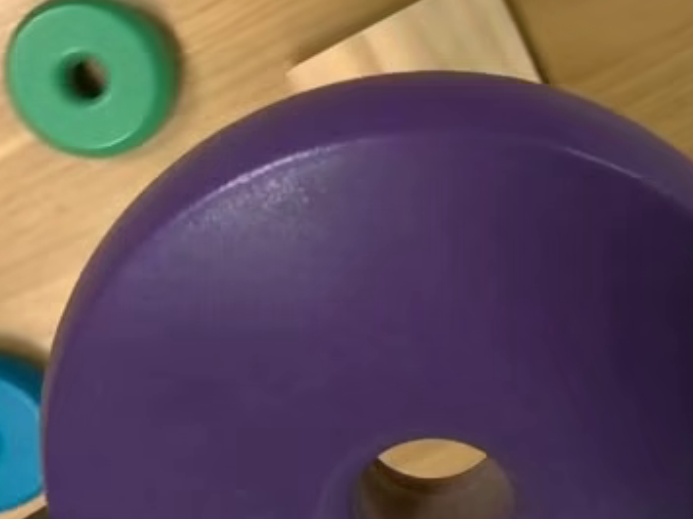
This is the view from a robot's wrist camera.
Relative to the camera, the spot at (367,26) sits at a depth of 30 cm.
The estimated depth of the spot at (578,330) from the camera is 6 cm.
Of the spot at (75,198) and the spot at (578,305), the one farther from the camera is the spot at (75,198).
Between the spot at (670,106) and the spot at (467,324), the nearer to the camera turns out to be the spot at (467,324).
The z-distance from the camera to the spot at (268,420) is 7 cm.
